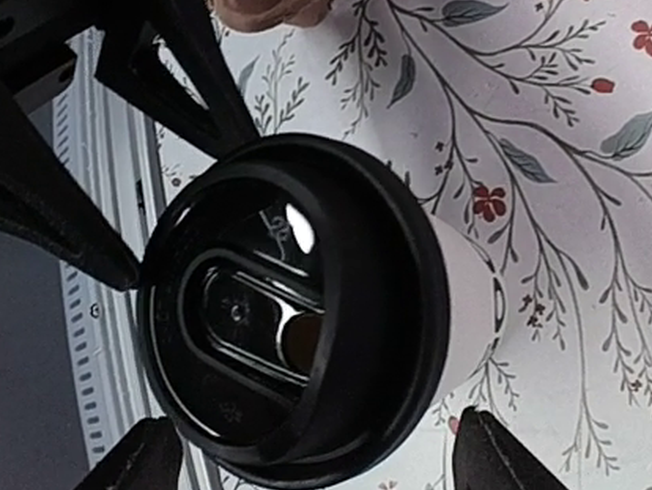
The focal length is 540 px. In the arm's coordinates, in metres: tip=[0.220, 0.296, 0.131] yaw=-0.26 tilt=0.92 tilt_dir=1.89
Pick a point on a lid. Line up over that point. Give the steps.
Lid: at (295, 312)
Going straight down, the gripper lands at: (327, 438)
Offset right in the picture ≈ -0.009 m
Offset up in the picture ≈ 0.027 m
Picture right, in the arm's axes = (cos(yaw), sin(yaw)) = (cos(-0.26), sin(-0.26)) = (0.966, -0.257)
Picture up, in the arm's axes = (-sin(yaw), cos(yaw)) = (0.257, 0.966)
Move = offset right × picture right + offset up × picture up = -0.009 × (0.966, -0.257) + 0.027 × (0.257, 0.966) = (-0.002, 0.028) m
Goal = tip + move = (0.220, 0.296) + (-0.002, 0.028) = (0.218, 0.324) m
Length of the move = √((-0.002)² + 0.028²) = 0.028 m
Lined up before the move (within 0.02 m)? 0.028 ≥ 0.02, so no
